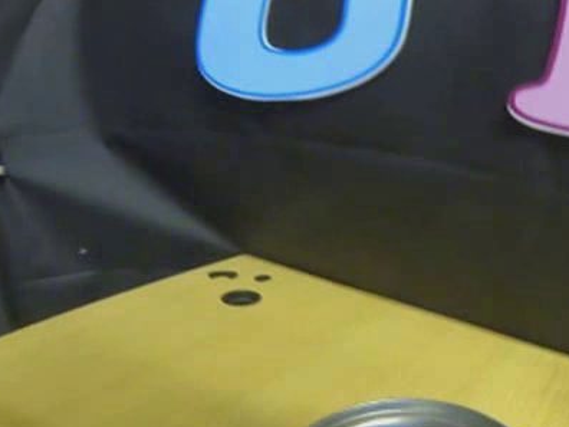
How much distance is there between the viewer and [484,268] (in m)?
0.437

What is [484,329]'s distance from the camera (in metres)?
0.483

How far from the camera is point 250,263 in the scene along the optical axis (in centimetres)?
67.4

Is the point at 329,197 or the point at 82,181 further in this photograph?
the point at 82,181

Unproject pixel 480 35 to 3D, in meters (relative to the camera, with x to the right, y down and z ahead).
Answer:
(0.151, -0.200, 0.329)

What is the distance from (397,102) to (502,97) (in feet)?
0.346

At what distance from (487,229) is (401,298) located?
0.181 meters

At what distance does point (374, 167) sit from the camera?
0.470 metres

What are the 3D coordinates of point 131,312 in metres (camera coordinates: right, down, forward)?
(-0.212, 0.132, 0.548)

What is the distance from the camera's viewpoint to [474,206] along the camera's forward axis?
1.345 feet

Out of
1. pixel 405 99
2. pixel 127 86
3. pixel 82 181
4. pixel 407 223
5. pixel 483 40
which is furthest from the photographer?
pixel 82 181

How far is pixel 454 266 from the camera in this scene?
1.523 feet

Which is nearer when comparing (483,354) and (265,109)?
(483,354)

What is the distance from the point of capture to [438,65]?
0.369 m

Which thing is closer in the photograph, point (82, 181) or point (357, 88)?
point (357, 88)

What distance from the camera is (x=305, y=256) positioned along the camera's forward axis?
0.609m

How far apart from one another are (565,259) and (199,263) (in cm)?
58.2

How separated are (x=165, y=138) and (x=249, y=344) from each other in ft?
1.213

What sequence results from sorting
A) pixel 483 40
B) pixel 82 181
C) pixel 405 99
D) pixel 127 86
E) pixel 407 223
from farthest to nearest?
pixel 82 181 > pixel 127 86 > pixel 407 223 > pixel 405 99 > pixel 483 40

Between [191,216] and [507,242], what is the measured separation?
1.619 feet

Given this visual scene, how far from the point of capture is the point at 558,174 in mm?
335

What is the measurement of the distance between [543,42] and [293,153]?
1.060 ft

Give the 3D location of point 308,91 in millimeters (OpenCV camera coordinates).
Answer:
(16, -160, 473)
